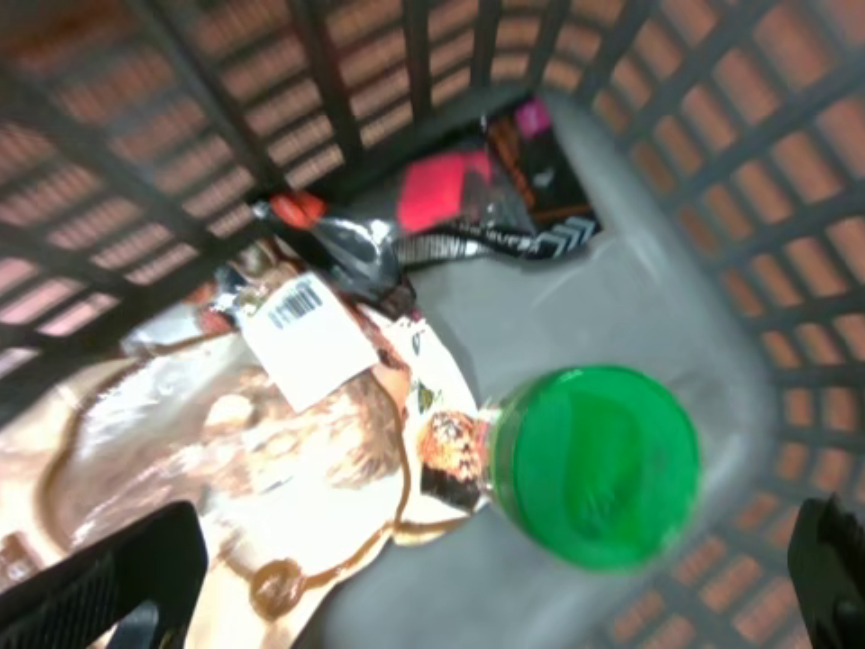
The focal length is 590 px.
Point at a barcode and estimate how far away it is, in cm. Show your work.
Pixel: (301, 303)
Edge pixels: (276, 327), (312, 291)
Size in pixels = sqrt((312 - 276)^2 + (327 - 291)^2) = 51 px
True size ≈ 2.0 cm
Depth = focal length * true size / size in pixels = 590 * 2.0 / 51 = 23.1 cm
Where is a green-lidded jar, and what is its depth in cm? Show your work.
Pixel: (593, 449)
Edge pixels: (593, 366), (593, 568)
Size in pixels = 568 - 366 = 202 px
True size ≈ 6.2 cm
Depth = focal length * true size / size in pixels = 590 * 6.2 / 202 = 18.1 cm
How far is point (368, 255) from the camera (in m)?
0.23
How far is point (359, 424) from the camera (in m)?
0.23
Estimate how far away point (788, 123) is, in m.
0.20
